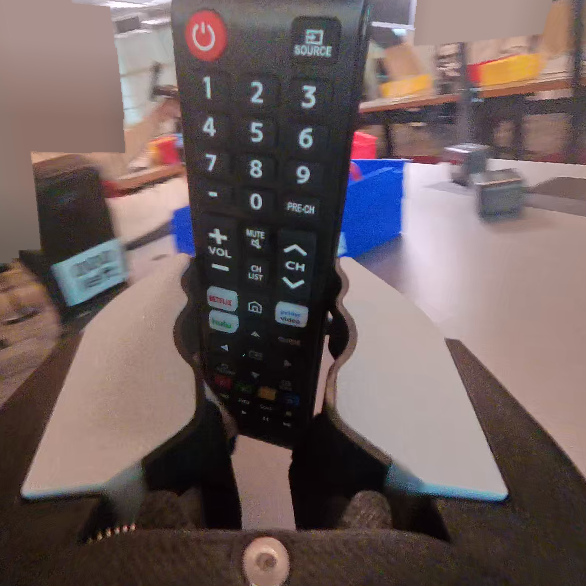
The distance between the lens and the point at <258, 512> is 25.0 centimeters.
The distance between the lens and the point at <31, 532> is 5.4 centimeters.
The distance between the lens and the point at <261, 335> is 13.2 centimeters.
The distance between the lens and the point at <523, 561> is 5.7 centimeters.
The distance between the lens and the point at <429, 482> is 6.6 centimeters.
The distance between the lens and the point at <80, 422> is 7.0 centimeters.
